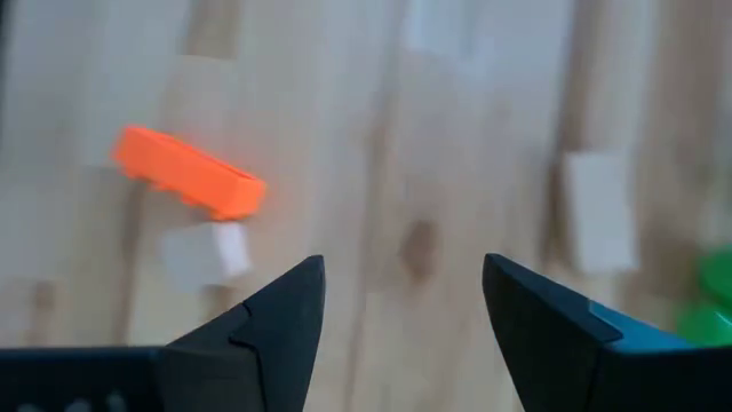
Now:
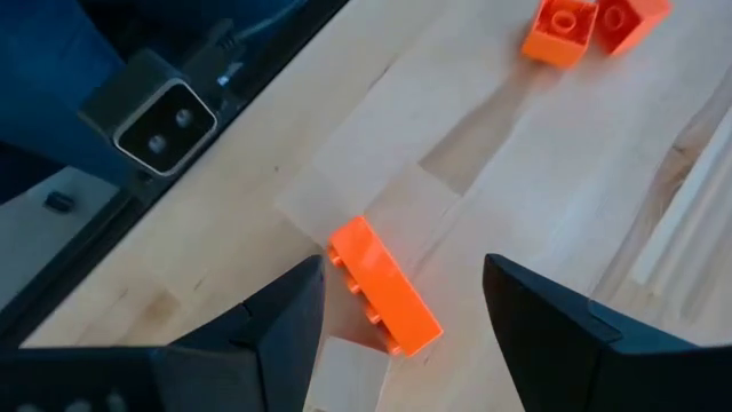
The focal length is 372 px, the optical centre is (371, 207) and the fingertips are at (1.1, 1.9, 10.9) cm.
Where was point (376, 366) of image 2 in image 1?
[211, 236]
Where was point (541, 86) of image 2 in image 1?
out of view
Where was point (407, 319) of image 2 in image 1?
[225, 193]
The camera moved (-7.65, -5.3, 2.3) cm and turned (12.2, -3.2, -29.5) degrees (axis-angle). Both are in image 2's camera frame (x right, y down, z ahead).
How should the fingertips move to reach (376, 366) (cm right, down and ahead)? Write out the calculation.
Match in image 1: (211, 236)
Lens distortion: small
Without the rotation = (211, 236) rotated by (-12.2, 3.2, 29.5) degrees = (219, 235)
Shift in x = 219 - 376 = -157 px
Pixels from centre = 219 - 371 = -152 px
Depth = (focal length * move right - pixels from centre * move ahead) / shift = (372 * (-7.65) - (-152) * 2.3) / (-157) = (-2845.8 - (-349.6)) / (-157) = -2496.2 / (-157) = 15.9 cm
Right of the camera = (x - centre x) * depth / focal length = (376 - 371) * 15.9 / 372 = 0.2 cm
Down from the camera = (y - centre y) * depth / focal length = (366 - 207) * 15.9 / 372 = 6.8 cm
From the fingertips = (right, down, depth) - fingertips = (0.2, 6.8, 15.9) - (1.1, 1.9, 10.9) = (-0.9, 4.9, 5.0) cm
Between the fingers? no
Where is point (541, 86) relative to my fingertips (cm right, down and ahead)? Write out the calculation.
Match in image 1: out of view, so can't triangulate
Depth ≈ 22.4 cm
Right of the camera = (x - centre x) * depth / focal length = (541 - 371) * 22.4 / 372 = 10.2 cm
Down from the camera = (y - centre y) * depth / focal length = (86 - 207) * 22.4 / 372 = -7.3 cm
From the fingertips = (right, down, depth) - fingertips = (10.2, -7.3, 22.4) - (1.1, 1.9, 10.9) = (9.1, -9.2, 11.5) cm
Between the fingers? no
